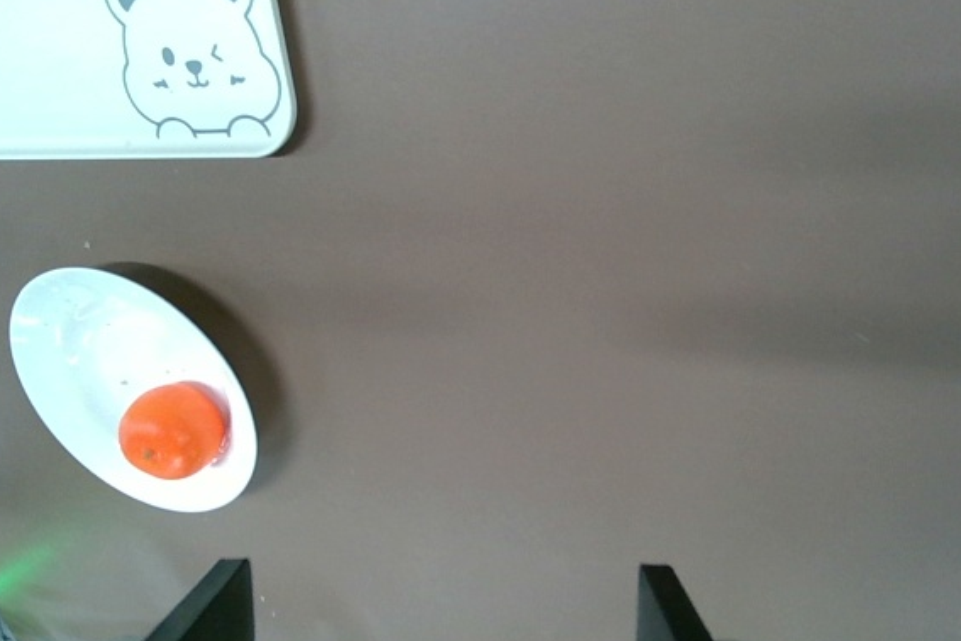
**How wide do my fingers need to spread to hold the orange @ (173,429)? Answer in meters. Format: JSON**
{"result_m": 0.081}

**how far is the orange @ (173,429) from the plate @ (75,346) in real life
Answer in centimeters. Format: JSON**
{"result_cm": 13.0}

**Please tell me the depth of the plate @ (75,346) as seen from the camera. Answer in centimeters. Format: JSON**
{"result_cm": 54.0}

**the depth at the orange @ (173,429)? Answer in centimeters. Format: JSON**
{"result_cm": 49.5}

